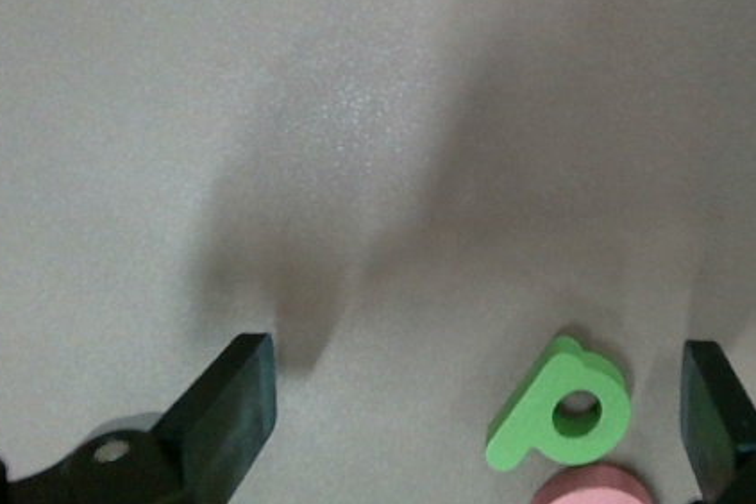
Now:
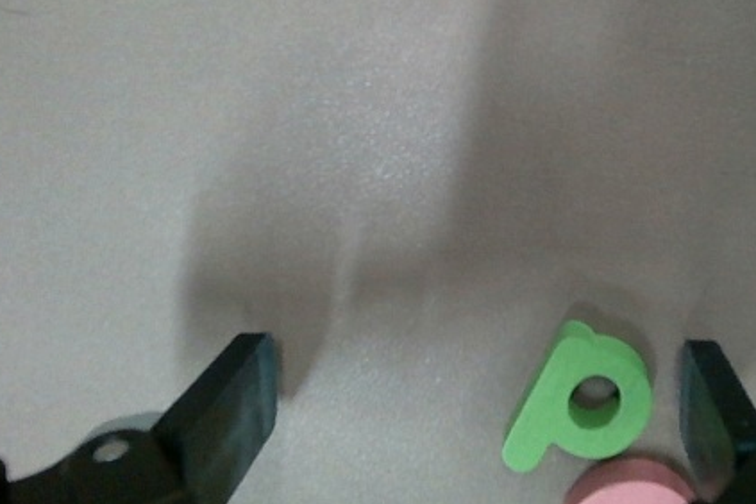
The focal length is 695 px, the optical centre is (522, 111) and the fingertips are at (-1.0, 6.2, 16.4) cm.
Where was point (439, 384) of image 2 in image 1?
[431, 382]
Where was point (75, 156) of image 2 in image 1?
[100, 128]
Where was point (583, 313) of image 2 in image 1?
[574, 329]
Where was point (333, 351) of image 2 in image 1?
[331, 341]
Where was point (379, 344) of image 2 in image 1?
[375, 336]
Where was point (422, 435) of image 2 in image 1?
[411, 431]
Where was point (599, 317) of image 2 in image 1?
[588, 334]
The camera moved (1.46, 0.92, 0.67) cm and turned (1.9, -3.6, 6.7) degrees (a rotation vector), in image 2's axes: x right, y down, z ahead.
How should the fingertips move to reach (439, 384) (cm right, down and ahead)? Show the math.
Match in image 1: (431, 382)
Lens distortion: small
Without the rotation = (431, 382) rotated by (-1.9, 3.6, -6.7) degrees = (508, 414)
Disparity in x = 508 − 439 = 69 px
Pixels from centre = 508 − 522 = -14 px
Depth = (focal length × move right − pixels from centre × move ahead) ÷ disparity = (695 × 1.46 − (-14) × 0.67) ÷ 69 = (1014.7 − (-9.38)) ÷ 69 = 1024.08 ÷ 69 = 14.8 cm
Right of the camera = (x − centre x) × depth ÷ focal length = (439 − 522) × 14.8 ÷ 695 = -1.8 cm
Down from the camera = (y − centre y) × depth ÷ focal length = (384 − 111) × 14.8 ÷ 695 = 5.8 cm
Offset = (right, down, depth) − fingertips = (-1.8, 5.8, 14.8) − (-1.0, 6.2, 16.4) = (-0.8, -0.4, -1.6) cm
If I closed now, would that point be between the fingertips? yes
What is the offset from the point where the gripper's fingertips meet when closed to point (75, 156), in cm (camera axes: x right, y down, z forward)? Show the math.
Match in image 1: (100, 128)
Lens distortion: small
Without the rotation = (100, 128) rotated by (-1.9, 3.6, -6.7) degrees = (163, 195)
Disparity in x = 163 − 75 = 88 px
Pixels from centre = 163 − 522 = -359 px
Depth = (focal length × move right − pixels from centre × move ahead) ÷ disparity = (695 × 1.46 − (-359) × 0.67) ÷ 88 = (1014.7 − (-240.53)) ÷ 88 = 1255.23 ÷ 88 = 14.3 cm
Right of the camera = (x − centre x) × depth ÷ focal length = (75 − 522) × 14.3 ÷ 695 = -9.2 cm
Down from the camera = (y − centre y) × depth ÷ focal length = (156 − 111) × 14.3 ÷ 695 = 0.9 cm
Offset = (right, down, depth) − fingertips = (-9.2, 0.9, 14.3) − (-1.0, 6.2, 16.4) = (-8.2, -5.3, -2.1) cm
If I closed now, would that point be between the fingertips? no
